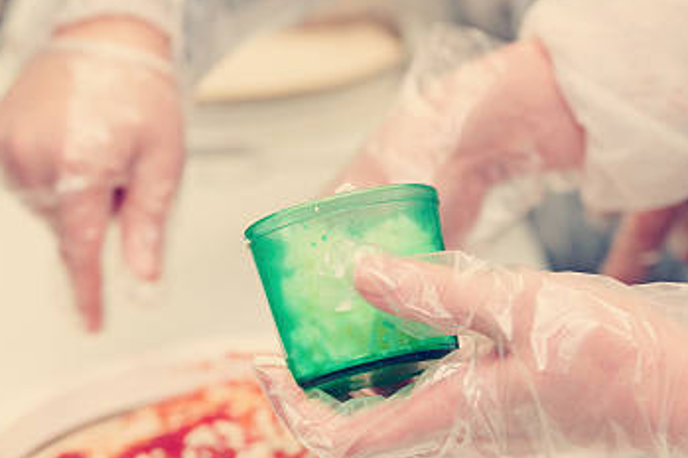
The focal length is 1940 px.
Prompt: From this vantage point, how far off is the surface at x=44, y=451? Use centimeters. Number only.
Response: 106.5

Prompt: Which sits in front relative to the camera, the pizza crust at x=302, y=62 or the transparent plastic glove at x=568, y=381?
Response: transparent plastic glove

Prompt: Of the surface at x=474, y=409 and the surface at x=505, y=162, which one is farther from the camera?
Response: surface at x=505, y=162

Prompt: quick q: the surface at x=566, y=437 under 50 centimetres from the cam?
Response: nope

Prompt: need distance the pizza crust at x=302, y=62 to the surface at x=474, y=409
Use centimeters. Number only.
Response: 88.0

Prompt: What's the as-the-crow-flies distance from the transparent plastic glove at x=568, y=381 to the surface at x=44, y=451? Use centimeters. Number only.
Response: 36.7

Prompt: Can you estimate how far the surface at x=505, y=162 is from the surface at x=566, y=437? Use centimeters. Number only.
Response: 30.5

